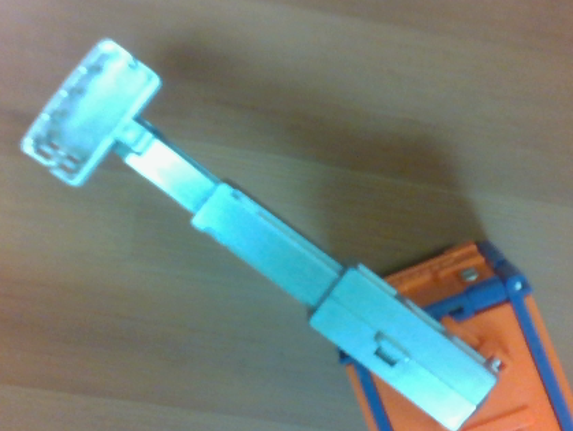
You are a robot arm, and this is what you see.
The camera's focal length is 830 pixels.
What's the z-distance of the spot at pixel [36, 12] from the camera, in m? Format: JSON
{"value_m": 0.235}
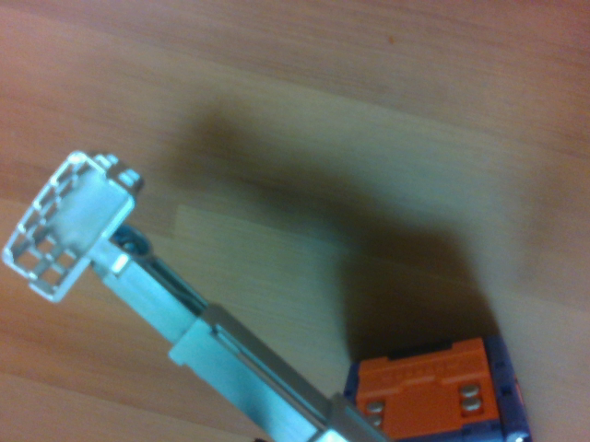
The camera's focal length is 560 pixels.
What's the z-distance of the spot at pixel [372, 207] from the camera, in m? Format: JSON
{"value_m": 0.165}
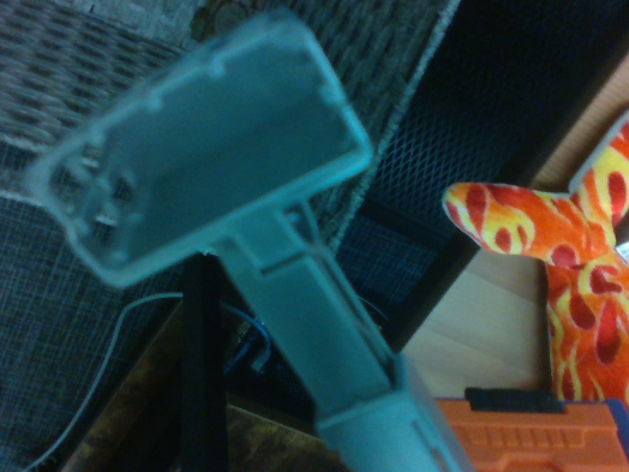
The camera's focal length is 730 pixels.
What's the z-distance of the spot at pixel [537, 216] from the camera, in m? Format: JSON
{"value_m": 0.375}
